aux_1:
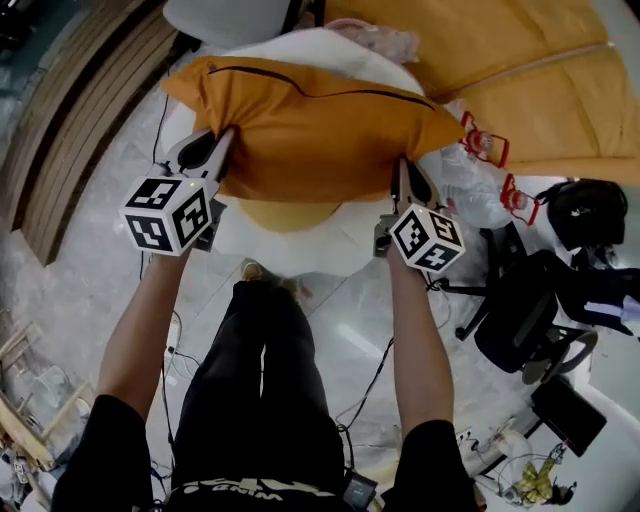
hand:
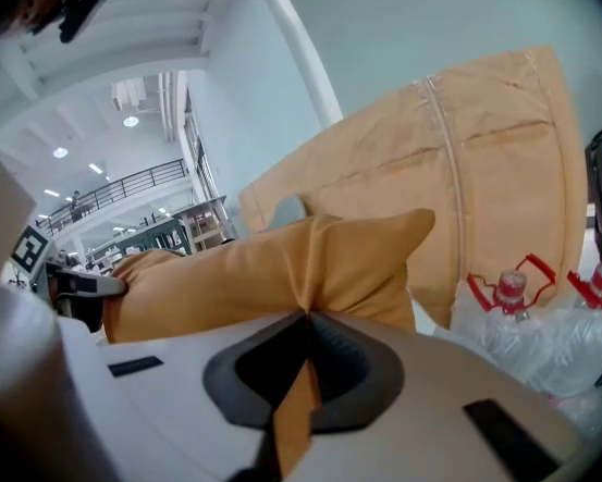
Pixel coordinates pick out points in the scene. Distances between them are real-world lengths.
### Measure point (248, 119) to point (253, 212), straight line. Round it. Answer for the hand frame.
77 centimeters

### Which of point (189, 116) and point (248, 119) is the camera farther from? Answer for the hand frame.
Point (189, 116)

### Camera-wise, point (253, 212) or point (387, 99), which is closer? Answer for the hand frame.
Point (387, 99)

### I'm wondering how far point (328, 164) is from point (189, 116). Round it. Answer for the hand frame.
633 centimeters

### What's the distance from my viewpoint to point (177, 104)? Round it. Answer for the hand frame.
353 centimeters

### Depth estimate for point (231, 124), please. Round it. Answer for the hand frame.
125 centimeters

